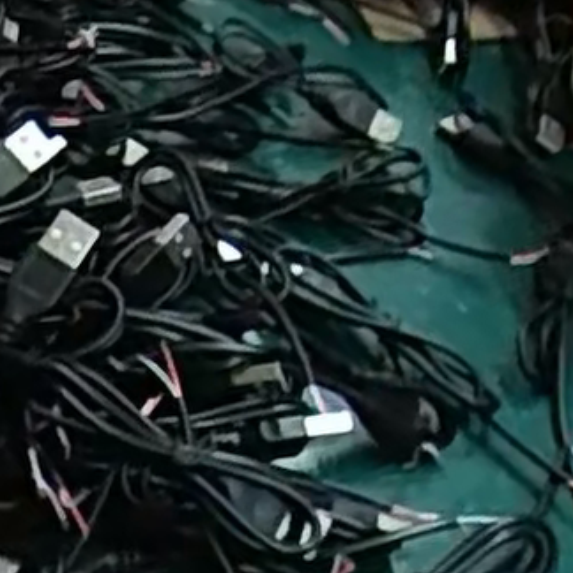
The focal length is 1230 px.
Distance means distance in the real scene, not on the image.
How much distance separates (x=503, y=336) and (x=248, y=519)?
0.512 feet

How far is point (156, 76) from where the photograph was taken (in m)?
0.503

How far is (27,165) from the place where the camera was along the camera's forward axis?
0.351 metres

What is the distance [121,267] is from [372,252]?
132 mm

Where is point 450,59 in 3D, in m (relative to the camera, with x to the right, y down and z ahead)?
(0.071, -0.099, 0.540)

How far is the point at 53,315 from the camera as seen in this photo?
0.325 metres

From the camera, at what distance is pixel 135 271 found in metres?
0.343

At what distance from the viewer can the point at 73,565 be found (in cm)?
31.2

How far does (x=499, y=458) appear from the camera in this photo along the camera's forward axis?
39.0cm

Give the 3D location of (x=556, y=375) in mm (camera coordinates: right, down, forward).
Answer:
(86, 28, 411)

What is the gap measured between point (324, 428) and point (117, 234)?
0.080 metres

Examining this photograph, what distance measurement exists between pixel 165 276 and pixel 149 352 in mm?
30

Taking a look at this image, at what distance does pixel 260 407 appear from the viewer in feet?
1.102

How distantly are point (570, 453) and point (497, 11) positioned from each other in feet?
0.861

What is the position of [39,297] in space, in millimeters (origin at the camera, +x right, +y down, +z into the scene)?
(-63, 3, 314)

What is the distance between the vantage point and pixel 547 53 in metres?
0.524

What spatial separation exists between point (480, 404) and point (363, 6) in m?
0.239

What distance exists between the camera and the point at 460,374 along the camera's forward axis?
0.400 meters
